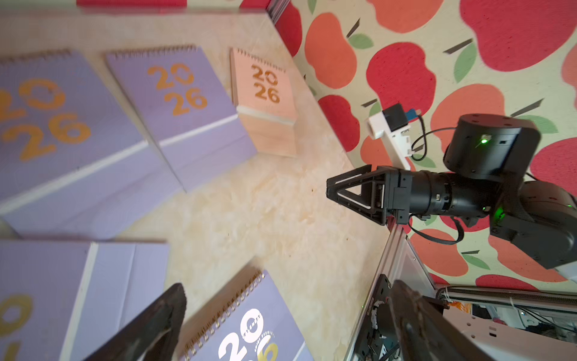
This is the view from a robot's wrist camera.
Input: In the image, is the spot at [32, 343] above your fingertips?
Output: no
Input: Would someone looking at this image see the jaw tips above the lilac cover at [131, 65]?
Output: no
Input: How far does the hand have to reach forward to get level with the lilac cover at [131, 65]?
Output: 27.5 cm
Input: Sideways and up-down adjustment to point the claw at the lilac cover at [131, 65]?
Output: left: 22.8 cm and up: 9.1 cm
